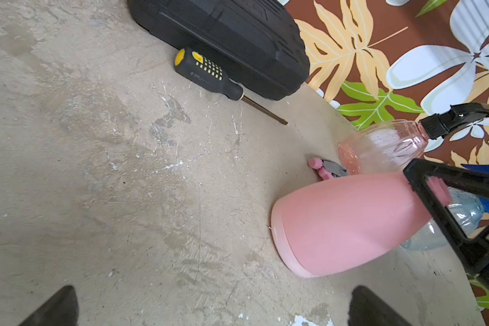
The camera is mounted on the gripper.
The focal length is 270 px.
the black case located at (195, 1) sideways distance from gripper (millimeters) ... 19 left
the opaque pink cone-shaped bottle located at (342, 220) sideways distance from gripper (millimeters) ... 111 right
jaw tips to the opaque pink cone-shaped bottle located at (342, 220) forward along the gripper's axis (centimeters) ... 12.3
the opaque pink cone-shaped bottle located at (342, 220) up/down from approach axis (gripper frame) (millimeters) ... 72 down
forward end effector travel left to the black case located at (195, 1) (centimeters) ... 24.6
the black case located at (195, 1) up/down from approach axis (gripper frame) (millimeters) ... 86 up
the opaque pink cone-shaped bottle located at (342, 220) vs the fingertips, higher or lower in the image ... higher
